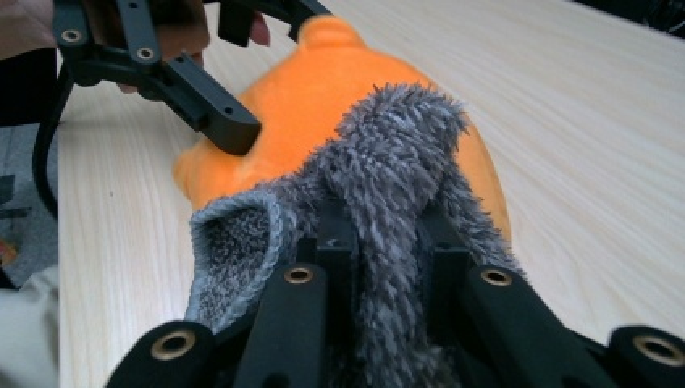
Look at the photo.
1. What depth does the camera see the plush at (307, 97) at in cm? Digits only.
13.0
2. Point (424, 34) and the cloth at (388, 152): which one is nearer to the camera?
cloth at (388, 152)
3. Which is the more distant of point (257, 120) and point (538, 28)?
point (538, 28)
